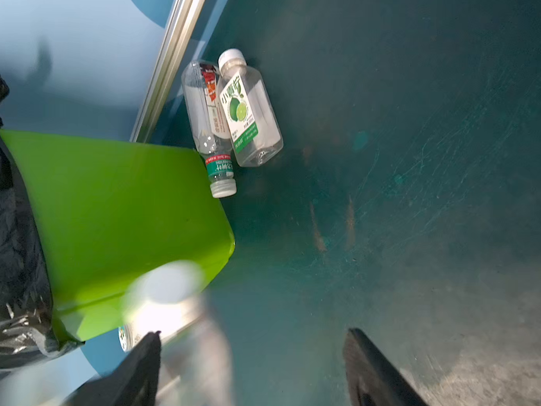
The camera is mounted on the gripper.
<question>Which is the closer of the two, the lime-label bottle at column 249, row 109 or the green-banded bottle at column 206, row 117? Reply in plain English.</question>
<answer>Of the lime-label bottle at column 249, row 109 and the green-banded bottle at column 206, row 117, the camera is closer to the lime-label bottle.</answer>
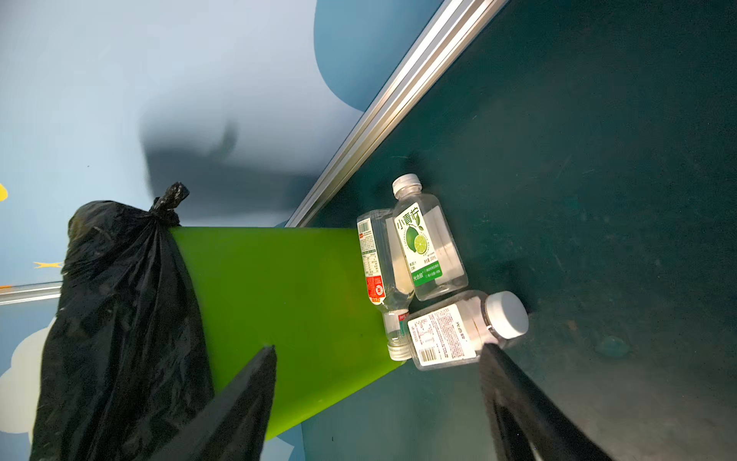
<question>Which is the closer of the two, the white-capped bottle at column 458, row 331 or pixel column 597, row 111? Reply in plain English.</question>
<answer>Of the white-capped bottle at column 458, row 331 and pixel column 597, row 111, the camera is closer to pixel column 597, row 111.</answer>
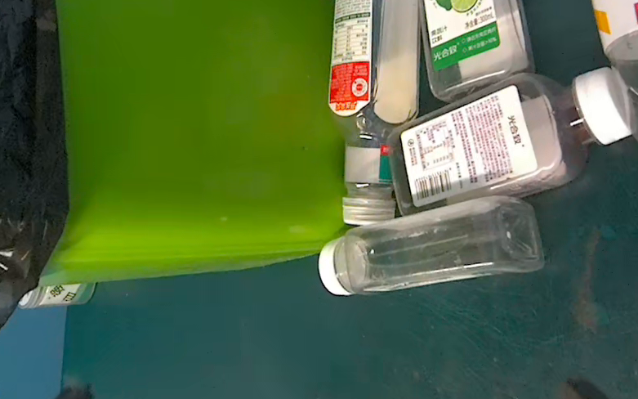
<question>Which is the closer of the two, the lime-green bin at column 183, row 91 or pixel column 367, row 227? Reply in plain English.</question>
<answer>Of the lime-green bin at column 183, row 91 and pixel column 367, row 227, the camera is closer to the lime-green bin at column 183, row 91.</answer>
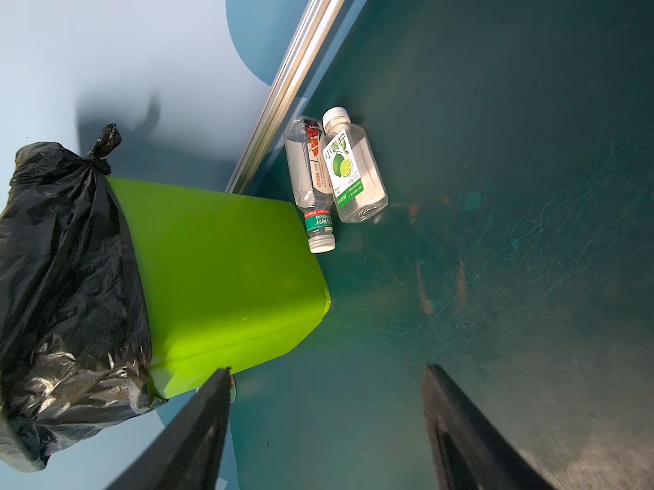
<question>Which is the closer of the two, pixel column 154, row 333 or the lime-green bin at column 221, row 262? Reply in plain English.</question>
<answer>Of pixel column 154, row 333 and the lime-green bin at column 221, row 262, the camera is closer to pixel column 154, row 333.</answer>
